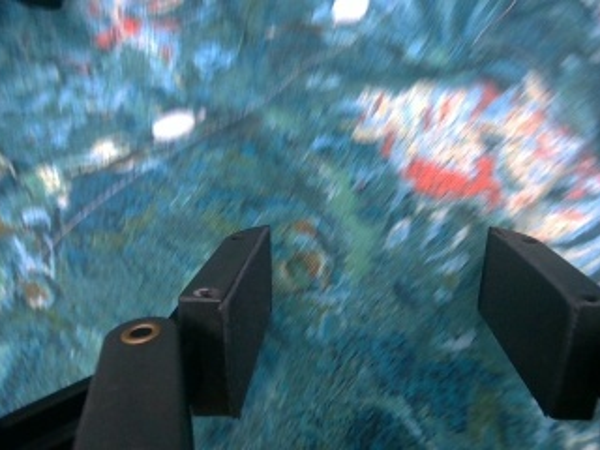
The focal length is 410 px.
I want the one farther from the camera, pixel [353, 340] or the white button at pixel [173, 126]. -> The white button at pixel [173, 126]
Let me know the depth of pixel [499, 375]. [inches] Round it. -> About 4 in
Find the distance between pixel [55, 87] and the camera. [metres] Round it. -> About 0.15 m
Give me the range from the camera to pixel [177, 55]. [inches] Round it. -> About 6 in
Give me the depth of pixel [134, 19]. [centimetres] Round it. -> About 15 cm
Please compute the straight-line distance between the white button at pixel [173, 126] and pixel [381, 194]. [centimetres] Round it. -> About 7 cm
